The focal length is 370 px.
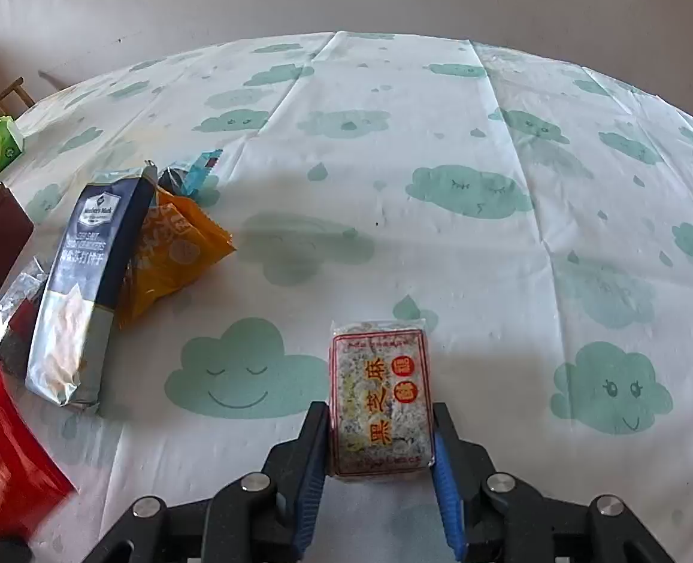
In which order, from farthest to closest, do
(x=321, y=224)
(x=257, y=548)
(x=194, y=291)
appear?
1. (x=321, y=224)
2. (x=194, y=291)
3. (x=257, y=548)

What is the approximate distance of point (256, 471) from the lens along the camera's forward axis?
4.49 inches

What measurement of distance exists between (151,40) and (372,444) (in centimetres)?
148.4

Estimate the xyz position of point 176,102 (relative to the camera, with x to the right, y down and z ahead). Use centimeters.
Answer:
(-17.2, -18.3, 31.2)

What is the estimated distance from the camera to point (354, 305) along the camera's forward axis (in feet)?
0.503

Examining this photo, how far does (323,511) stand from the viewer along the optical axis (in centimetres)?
10.4

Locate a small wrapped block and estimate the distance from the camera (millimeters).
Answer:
(381,408), 103 millimeters

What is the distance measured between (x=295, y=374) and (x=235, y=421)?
1.17 inches

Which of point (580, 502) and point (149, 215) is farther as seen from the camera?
point (149, 215)

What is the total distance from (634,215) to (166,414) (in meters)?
0.284

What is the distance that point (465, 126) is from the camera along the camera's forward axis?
243 millimetres

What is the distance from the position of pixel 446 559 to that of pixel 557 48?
48.57 inches

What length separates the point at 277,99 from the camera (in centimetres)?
28.3

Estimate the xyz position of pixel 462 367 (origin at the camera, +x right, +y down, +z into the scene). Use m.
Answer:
(0.044, 0.033, 0.133)

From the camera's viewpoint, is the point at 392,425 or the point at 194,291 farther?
the point at 194,291

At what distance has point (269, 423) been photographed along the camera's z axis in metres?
0.125

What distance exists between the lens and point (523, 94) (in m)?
0.288

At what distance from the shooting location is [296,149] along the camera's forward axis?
23.0cm
